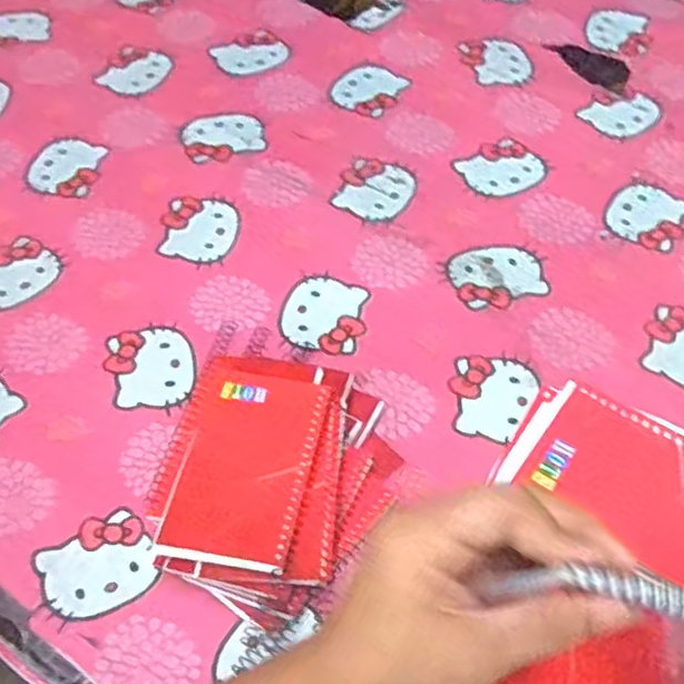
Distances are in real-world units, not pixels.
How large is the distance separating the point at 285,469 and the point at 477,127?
469 millimetres

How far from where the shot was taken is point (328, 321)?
0.640 meters

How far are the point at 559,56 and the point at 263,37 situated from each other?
0.326 metres

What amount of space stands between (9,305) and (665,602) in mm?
596

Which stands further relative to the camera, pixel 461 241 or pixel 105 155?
pixel 105 155

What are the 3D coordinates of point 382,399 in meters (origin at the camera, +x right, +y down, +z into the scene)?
(0.032, 0.047, 0.580)

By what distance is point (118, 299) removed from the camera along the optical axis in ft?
2.172

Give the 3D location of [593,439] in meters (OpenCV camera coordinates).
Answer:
(0.135, 0.053, 0.389)

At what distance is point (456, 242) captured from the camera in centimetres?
69.3

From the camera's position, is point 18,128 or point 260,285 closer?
point 260,285

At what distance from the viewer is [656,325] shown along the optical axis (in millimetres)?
615

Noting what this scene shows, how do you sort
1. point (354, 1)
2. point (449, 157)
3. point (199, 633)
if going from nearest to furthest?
point (199, 633), point (449, 157), point (354, 1)

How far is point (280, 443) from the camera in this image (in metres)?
0.479

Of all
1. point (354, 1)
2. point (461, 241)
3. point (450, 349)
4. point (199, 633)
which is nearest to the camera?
point (199, 633)

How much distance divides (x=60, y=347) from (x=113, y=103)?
0.327m

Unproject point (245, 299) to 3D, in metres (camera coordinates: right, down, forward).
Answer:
(-0.080, -0.032, 0.653)

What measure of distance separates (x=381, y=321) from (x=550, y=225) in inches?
7.53

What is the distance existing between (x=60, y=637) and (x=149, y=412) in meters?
0.180

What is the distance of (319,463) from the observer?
47.8 cm

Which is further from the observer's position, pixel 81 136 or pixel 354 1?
pixel 354 1

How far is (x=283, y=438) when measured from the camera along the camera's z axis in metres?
0.482

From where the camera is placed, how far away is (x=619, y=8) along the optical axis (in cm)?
92.0

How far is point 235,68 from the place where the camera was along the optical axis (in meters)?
0.870
